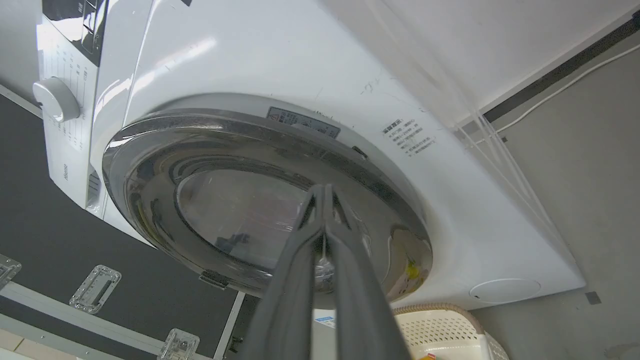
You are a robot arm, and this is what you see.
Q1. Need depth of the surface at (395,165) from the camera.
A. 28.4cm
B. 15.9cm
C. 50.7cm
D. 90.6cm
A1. A.

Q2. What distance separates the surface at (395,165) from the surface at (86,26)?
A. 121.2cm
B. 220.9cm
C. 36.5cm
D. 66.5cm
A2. C.

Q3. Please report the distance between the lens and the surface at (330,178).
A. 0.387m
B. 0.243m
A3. B.

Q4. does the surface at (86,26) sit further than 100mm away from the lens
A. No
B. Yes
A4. B.

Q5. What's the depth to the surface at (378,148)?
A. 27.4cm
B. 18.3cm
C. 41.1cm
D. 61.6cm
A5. A.

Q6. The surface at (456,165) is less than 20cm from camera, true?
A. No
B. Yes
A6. A.

